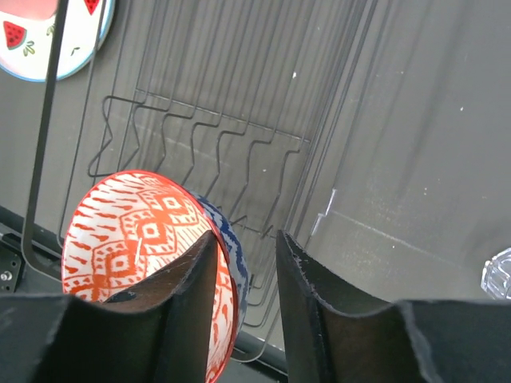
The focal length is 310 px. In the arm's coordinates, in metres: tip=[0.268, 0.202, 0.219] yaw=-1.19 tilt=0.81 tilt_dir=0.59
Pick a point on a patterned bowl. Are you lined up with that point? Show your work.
Patterned bowl: pixel (137, 219)
Spot straight below the gripper: (288, 197)
Offset right in the picture ≈ -0.071 m
Offset up in the picture ≈ 0.002 m
Picture right, in the arm's axes = (cos(yaw), sin(yaw)) = (cos(-1.19), sin(-1.19)) = (0.372, -0.928)
Picture up, in the arm's axes = (-sin(yaw), cos(yaw)) = (0.928, 0.372)
Move = offset right × picture right + offset up × picture up = -0.071 × (0.372, -0.928) + 0.002 × (0.928, 0.372) = (-0.025, 0.067) m
New position = tip + move = (0.268, 0.202) + (-0.025, 0.067) = (0.243, 0.269) m
Distance to move = √((-0.025)² + 0.067²) = 0.072 m
Lined up (within 0.02 m)? 0.072 ≥ 0.02, so no
